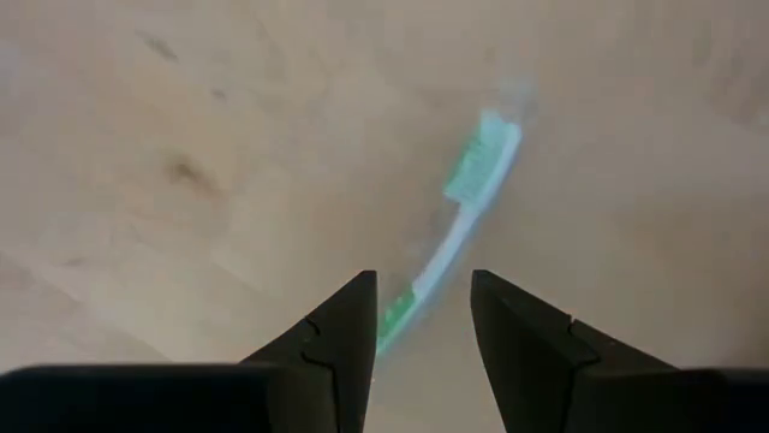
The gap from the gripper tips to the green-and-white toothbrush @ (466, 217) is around 50 mm.
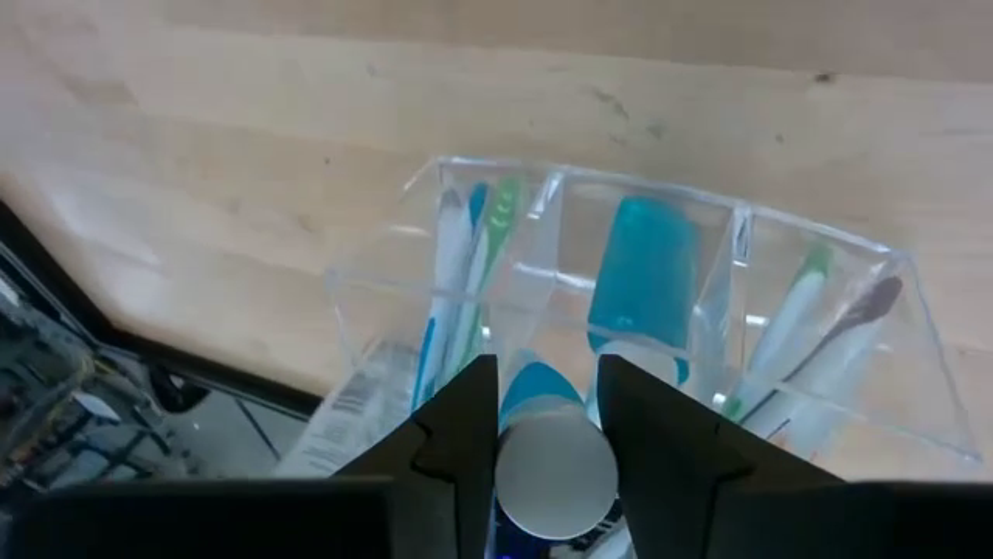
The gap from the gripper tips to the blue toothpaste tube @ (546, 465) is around 25 mm.
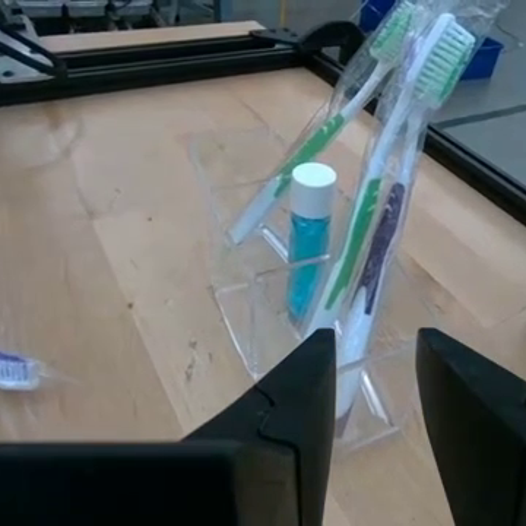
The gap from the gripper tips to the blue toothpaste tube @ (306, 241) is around 141 mm.
